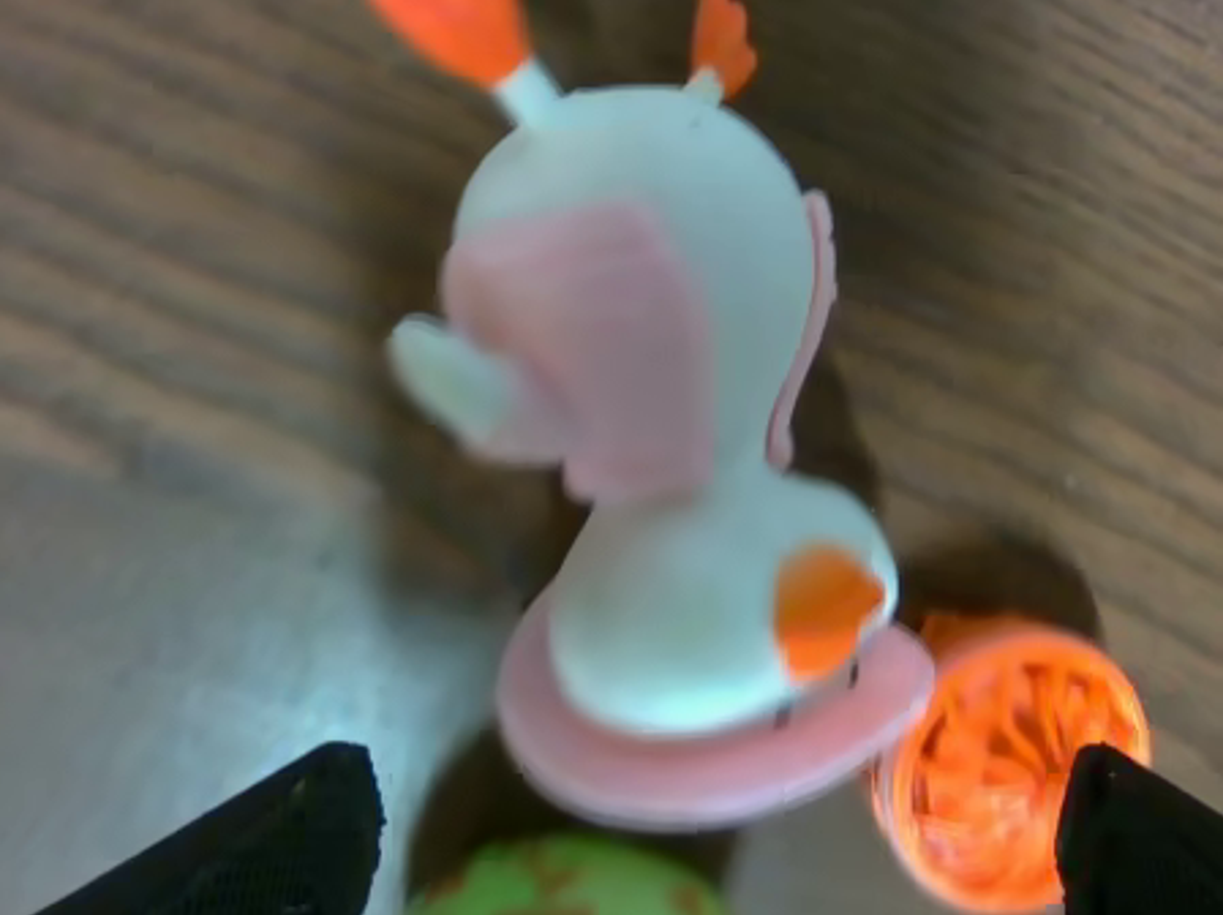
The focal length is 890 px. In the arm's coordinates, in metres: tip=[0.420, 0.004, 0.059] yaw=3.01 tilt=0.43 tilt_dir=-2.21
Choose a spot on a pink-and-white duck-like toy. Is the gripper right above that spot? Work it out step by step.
Pink-and-white duck-like toy: pixel (641, 535)
Going straight down, the gripper lands at: (658, 718)
Error right in the image ~ -0.002 m
Error up in the image ~ 0.024 m
Image right, in the arm's axes = (cos(yaw), sin(yaw)) = (cos(3.01), sin(3.01)) = (-0.991, 0.131)
Image up, in the arm's axes = (-sin(yaw), cos(yaw)) = (-0.131, -0.991)
Move = error right * image right + error up * image up = -0.002 * (-0.991, 0.131) + 0.024 * (-0.131, -0.991) = (-0.001, -0.024) m
New position = tip + move = (0.420, 0.004) + (-0.001, -0.024) = (0.419, -0.020) m
Length of the move = sqrt((-0.001)**2 + (-0.024)**2) = 0.024 m
Lined up (within 0.02 m)? 0.024 >= 0.02, so no
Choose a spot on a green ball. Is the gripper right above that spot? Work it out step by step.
Green ball: pixel (551, 910)
Going straight down, the gripper lands at: (658, 718)
Error right in the image ~ -0.014 m
Error up in the image ~ -0.034 m
Image right, in the arm's axes = (cos(yaw), sin(yaw)) = (cos(3.01), sin(3.01)) = (-0.991, 0.131)
Image up, in the arm's axes = (-sin(yaw), cos(yaw)) = (-0.131, -0.991)
Move = error right * image right + error up * image up = -0.014 * (-0.991, 0.131) + (-0.034) * (-0.131, -0.991) = (0.018, 0.032) m
New position = tip + move = (0.420, 0.004) + (0.018, 0.032) = (0.438, 0.036) m
Length of the move = sqrt(0.018**2 + 0.032**2) = 0.037 m
Lined up (within 0.02 m)? 0.037 >= 0.02, so no
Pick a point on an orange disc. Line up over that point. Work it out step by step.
Orange disc: pixel (1009, 766)
Going straight down, the gripper lands at: (658, 718)
Error right in the image ~ 0.064 m
Error up in the image ~ -0.020 m
Image right, in the arm's axes = (cos(yaw), sin(yaw)) = (cos(3.01), sin(3.01)) = (-0.991, 0.131)
Image up, in the arm's axes = (-sin(yaw), cos(yaw)) = (-0.131, -0.991)
Move = error right * image right + error up * image up = 0.064 * (-0.991, 0.131) + (-0.020) * (-0.131, -0.991) = (-0.061, 0.028) m
New position = tip + move = (0.420, 0.004) + (-0.061, 0.028) = (0.359, 0.032) m
Length of the move = sqrt((-0.061)**2 + 0.028**2) = 0.067 m
Lined up to begin with (within 0.02 m)? 0.067 >= 0.02, so no
